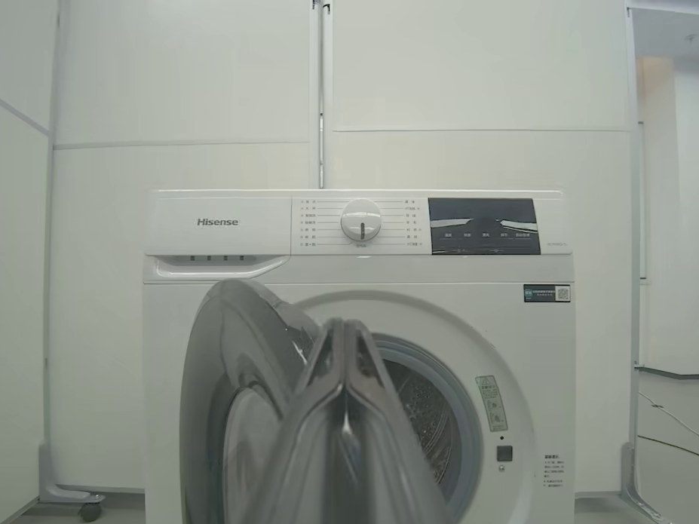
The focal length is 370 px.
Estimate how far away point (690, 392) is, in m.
2.135
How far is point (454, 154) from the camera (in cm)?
100.3
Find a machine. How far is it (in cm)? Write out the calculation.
Location: (359, 240)
Edges: (143, 366), (574, 366)
Apparent size = 574 - 143 = 431 px
Real size ~ 52.5 cm
Depth = focal length * real size / apparent size = 370 * 52.5 / 431 = 45.1 cm
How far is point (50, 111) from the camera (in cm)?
103.1
